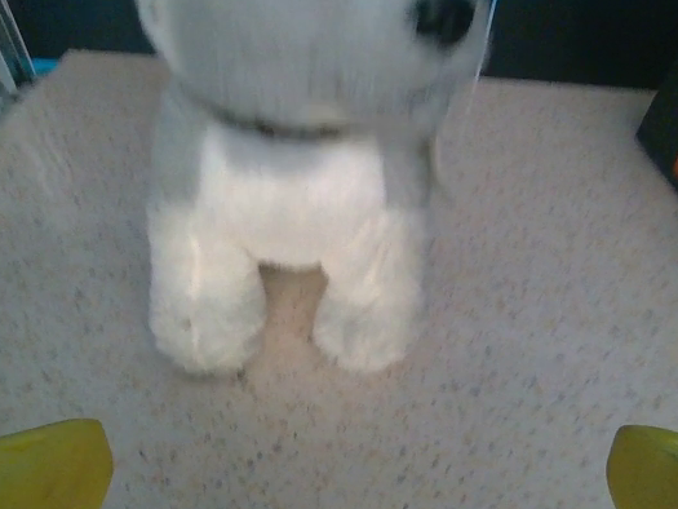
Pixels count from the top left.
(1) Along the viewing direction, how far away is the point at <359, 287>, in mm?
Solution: Approximately 219 mm
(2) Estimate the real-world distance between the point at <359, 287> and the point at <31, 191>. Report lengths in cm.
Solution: Approximately 24.0 cm
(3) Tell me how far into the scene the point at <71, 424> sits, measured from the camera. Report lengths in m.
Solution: Approximately 0.086 m
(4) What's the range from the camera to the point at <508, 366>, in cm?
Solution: Approximately 24.5 cm
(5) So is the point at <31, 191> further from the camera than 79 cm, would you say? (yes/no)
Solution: No
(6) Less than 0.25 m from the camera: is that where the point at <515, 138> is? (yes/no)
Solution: No
